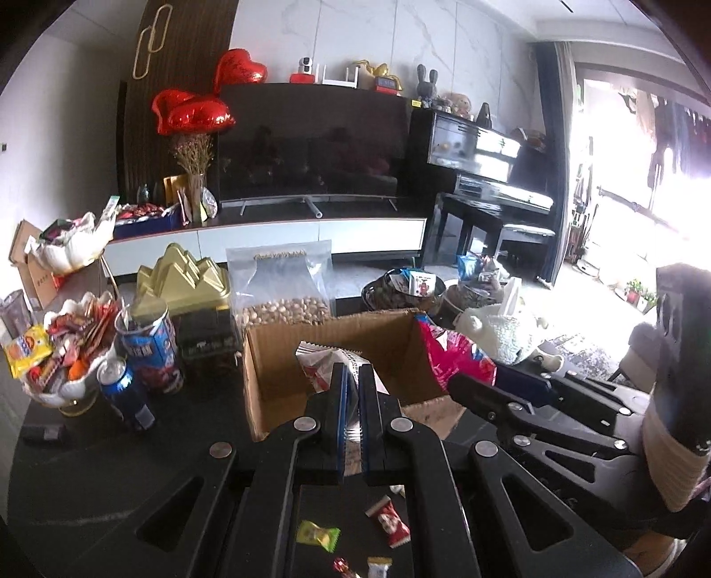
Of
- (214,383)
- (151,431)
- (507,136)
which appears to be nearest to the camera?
(151,431)

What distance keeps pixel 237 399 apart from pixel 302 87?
5.142 ft

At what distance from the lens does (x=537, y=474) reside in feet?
0.220

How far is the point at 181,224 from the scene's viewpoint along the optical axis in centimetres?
119.5

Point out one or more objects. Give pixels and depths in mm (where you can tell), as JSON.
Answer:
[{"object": "white snack packet", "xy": [327, 363]}, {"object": "blue can", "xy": [127, 391], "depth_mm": 258}, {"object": "dark tabletop", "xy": [111, 467]}, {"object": "pink snack packet", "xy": [445, 351], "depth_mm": 149}, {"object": "open cardboard box", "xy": [285, 356], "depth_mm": 341}, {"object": "white plush toy", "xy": [502, 329], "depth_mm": 447}]

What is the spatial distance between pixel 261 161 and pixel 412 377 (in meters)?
1.466

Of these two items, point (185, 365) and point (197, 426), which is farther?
point (185, 365)

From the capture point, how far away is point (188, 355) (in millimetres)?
369

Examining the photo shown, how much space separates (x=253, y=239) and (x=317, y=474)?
1.388 meters

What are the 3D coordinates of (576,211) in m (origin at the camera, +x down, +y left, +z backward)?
(-1.099, -2.711, -2.335)

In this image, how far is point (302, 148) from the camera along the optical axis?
4.574ft

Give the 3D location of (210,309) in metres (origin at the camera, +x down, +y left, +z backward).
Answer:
(0.012, 0.253, -0.444)

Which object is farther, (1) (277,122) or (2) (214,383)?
(1) (277,122)

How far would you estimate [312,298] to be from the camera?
1.855ft

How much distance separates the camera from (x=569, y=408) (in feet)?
0.393

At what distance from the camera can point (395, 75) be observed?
1330mm

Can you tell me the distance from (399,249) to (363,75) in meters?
1.155

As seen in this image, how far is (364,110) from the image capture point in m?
1.352
